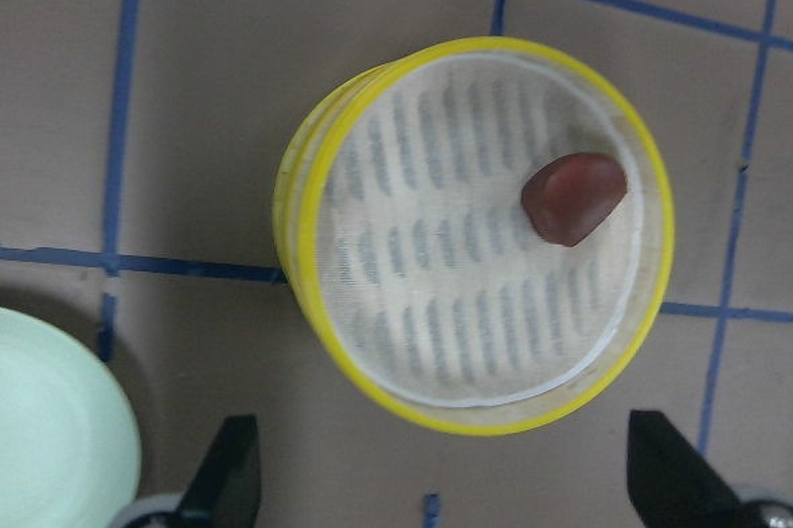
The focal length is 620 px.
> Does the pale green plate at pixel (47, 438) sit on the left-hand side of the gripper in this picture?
Yes.
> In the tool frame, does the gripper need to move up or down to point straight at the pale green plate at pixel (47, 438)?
down
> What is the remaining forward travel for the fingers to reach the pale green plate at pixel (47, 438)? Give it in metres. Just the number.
0.226
